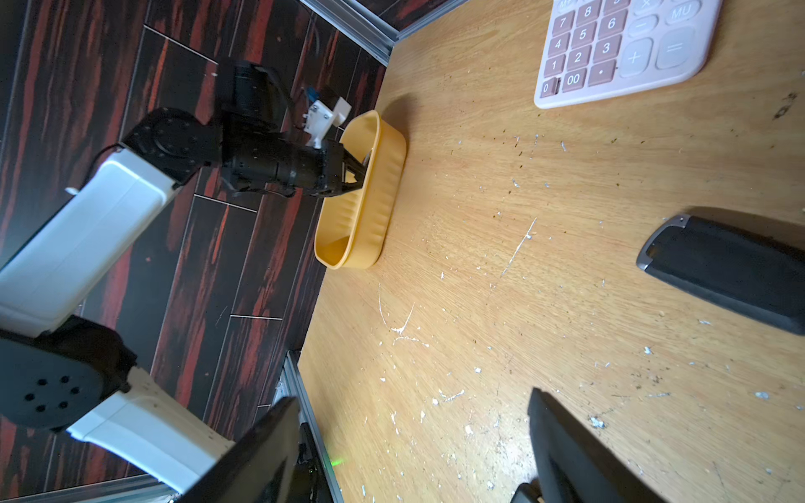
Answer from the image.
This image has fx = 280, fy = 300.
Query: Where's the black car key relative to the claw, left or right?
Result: Right, judging by the image.
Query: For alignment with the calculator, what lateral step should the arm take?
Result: 16.2 centimetres right to line up with the calculator.
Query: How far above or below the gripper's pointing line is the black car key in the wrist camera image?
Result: It's 1.4 centimetres up.
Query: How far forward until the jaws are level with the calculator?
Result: 19.5 centimetres.
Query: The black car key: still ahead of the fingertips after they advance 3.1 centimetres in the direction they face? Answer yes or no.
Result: Yes
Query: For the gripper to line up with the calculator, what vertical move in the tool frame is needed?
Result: 12.0 centimetres up in the wrist view.
